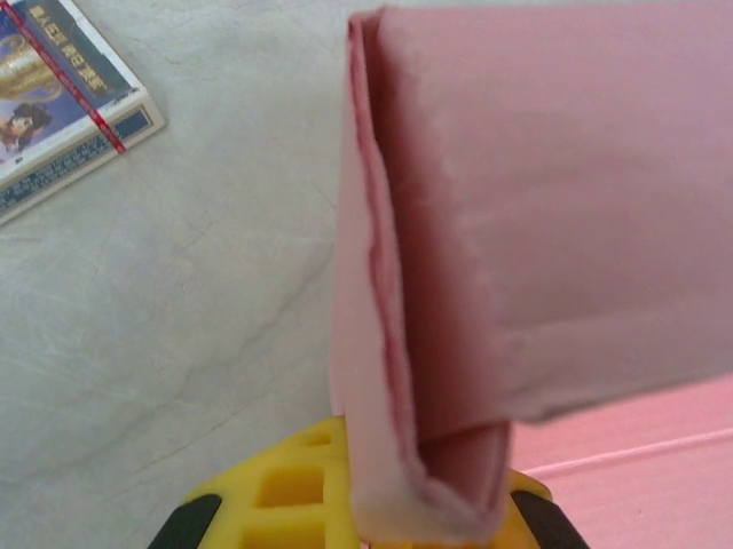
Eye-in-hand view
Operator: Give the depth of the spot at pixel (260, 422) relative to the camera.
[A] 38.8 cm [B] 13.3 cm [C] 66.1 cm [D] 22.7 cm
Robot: B
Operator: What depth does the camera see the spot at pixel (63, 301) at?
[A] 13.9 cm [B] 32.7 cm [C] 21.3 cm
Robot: A
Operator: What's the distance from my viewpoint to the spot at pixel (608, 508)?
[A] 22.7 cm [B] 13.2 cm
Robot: B
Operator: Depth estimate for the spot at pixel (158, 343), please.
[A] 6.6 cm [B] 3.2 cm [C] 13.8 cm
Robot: C
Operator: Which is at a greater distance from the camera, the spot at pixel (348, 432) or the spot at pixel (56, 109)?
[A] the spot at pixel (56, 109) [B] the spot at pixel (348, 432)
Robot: A
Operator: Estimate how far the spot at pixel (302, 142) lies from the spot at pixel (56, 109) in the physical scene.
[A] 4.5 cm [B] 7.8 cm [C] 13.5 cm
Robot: B
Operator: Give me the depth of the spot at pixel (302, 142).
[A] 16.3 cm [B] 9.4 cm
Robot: A
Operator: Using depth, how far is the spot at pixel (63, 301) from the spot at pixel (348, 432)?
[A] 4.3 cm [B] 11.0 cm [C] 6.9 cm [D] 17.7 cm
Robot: B
